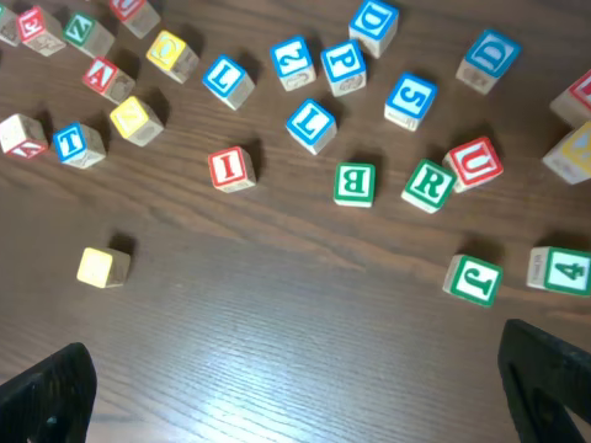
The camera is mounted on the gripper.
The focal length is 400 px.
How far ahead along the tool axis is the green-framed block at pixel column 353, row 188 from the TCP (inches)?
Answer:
8.8 in.
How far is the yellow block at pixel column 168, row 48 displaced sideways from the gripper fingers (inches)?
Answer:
Left by 4.2 in.
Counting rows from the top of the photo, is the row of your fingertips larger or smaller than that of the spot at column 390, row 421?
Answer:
Smaller.
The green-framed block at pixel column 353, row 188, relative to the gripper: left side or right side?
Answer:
Right.
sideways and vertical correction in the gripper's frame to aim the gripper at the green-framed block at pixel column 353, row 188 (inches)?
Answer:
Right by 2.1 in, down by 1.5 in.
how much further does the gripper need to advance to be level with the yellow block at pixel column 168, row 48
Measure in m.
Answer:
0.319 m.
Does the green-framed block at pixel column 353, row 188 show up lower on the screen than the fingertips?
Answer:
No.
